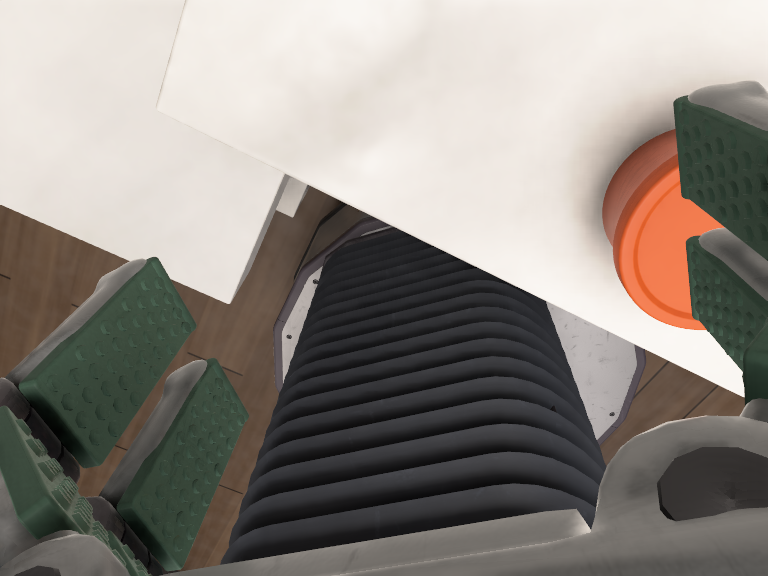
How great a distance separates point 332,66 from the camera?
0.226 metres

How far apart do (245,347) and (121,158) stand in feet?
2.823

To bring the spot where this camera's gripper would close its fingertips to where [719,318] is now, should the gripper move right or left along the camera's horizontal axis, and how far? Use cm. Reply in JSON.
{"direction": "right", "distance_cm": 5.8}

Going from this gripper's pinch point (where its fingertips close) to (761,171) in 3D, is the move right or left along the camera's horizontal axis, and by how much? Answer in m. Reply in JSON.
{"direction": "right", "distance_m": 0.046}

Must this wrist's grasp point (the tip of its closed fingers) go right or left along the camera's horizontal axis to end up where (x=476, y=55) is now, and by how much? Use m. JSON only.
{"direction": "right", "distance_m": 0.027}

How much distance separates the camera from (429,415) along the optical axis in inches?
16.88

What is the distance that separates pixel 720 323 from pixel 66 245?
1.237 metres

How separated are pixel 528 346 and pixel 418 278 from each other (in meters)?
0.184

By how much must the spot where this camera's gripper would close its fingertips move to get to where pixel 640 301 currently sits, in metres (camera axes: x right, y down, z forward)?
(0.091, 0.006, 0.090)

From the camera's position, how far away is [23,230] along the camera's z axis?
1114 millimetres

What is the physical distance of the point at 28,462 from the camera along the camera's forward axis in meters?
0.069

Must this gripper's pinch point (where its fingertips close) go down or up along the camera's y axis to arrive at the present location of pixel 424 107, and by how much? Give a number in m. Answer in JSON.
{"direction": "up", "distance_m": 0.074}

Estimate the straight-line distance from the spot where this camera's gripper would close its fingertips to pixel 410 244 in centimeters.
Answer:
58.7

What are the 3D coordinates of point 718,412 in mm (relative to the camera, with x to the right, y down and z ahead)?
(732, 272, 1225)

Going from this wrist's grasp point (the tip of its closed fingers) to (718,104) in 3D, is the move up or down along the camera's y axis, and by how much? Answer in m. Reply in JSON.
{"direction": "up", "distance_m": 0.030}

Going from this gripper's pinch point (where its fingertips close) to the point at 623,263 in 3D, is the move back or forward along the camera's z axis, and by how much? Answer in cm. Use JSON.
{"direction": "forward", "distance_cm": 8.2}

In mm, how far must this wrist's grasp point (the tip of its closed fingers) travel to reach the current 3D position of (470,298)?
437

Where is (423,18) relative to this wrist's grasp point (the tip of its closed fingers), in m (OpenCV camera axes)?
(0.006, -0.103, 0.087)

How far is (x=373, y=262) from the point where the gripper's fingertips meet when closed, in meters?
0.594

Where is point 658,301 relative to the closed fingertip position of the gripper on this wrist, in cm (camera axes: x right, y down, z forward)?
(9.9, 0.6, 9.1)
